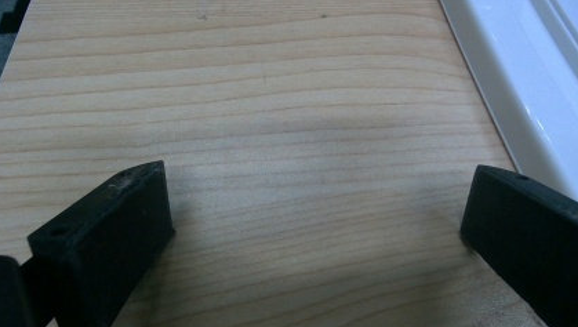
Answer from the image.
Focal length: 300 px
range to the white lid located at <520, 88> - 10.9 cm
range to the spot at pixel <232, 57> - 12.6 cm
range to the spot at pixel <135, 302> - 8.7 cm
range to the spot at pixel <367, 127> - 11.2 cm
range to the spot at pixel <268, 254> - 9.3 cm
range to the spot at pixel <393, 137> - 11.0 cm
